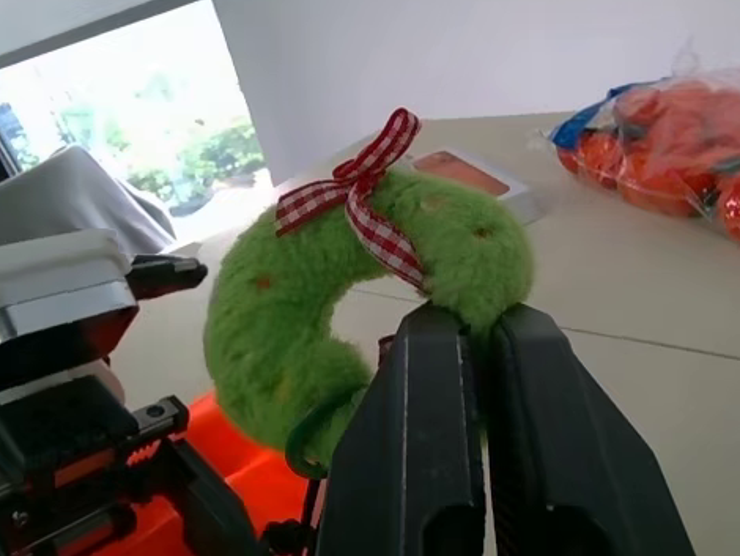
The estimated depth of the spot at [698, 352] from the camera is 29.5 cm.
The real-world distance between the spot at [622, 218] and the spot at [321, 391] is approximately 38.7 cm.
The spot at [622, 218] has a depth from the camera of 44.0 cm.
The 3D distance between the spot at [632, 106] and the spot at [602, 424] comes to 47.3 cm.
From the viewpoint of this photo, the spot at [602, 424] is 6.6 cm away.
